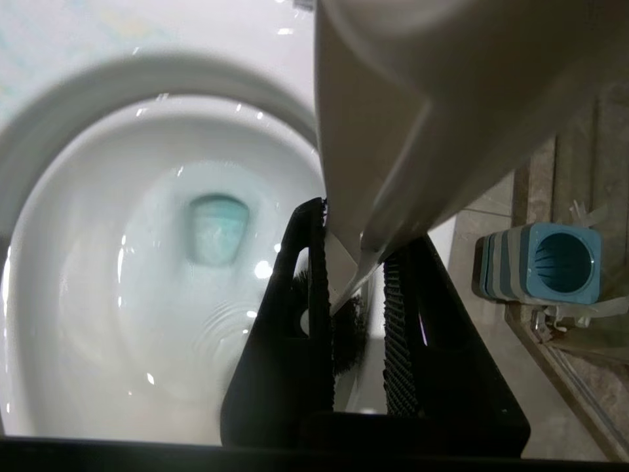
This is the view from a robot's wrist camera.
[INFO] camera depth of the spot at pixel x=618, y=108: 0.77 meters.
[INFO] the spot at pixel x=191, y=238 depth (from camera): 0.46 meters.
[INFO] sensor-to-spot at pixel x=246, y=171 distance: 0.42 meters.
[INFO] the spot at pixel x=192, y=330 z-depth: 0.43 meters.
[INFO] depth reading for the spot at pixel x=41, y=147: 0.31 meters.
[INFO] dist the spot at pixel x=141, y=411 to the spot at pixel x=192, y=330: 0.09 meters.
